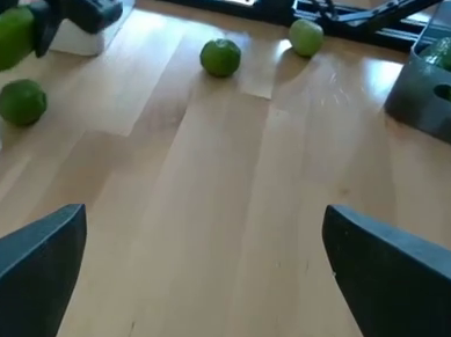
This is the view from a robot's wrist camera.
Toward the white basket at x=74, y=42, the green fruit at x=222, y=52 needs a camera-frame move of 191 mm to the left, 20 mm up and 21 mm forward.
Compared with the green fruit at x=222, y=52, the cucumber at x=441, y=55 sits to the right in the photo.
